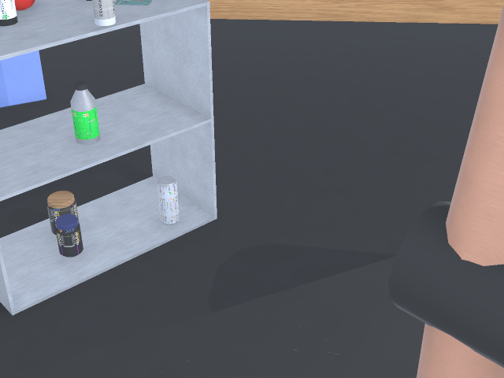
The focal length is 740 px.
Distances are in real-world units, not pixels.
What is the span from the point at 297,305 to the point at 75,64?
247.9 centimetres

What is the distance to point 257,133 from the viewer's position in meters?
2.581

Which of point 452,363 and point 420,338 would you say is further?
point 420,338

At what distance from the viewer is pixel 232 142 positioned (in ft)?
8.290

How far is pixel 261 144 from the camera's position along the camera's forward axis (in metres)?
2.512

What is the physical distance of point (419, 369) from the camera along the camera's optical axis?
64.6cm

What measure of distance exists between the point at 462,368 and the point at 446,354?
1.7cm

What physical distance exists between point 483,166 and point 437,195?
174.4 centimetres

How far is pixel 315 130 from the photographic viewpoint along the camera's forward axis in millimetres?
2600

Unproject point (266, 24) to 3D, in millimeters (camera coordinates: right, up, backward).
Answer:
(70, 790, -3550)

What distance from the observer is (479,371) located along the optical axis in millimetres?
593

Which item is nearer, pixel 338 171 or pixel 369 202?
pixel 369 202

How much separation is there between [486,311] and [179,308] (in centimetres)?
131.7

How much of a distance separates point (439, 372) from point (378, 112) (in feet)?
7.147

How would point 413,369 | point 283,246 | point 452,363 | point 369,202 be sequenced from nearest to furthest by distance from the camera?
point 452,363, point 413,369, point 283,246, point 369,202

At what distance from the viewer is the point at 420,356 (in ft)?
2.096

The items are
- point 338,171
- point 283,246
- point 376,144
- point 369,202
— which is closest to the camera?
point 283,246

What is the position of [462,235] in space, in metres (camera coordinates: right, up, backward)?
(0.158, -0.035, -0.555)

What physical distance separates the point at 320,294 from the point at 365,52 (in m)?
2.491

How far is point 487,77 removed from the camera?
528 millimetres

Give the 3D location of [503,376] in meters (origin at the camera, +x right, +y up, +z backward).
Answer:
(0.207, -0.154, -0.606)

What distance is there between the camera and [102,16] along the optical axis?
163.4cm

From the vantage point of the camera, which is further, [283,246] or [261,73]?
[261,73]
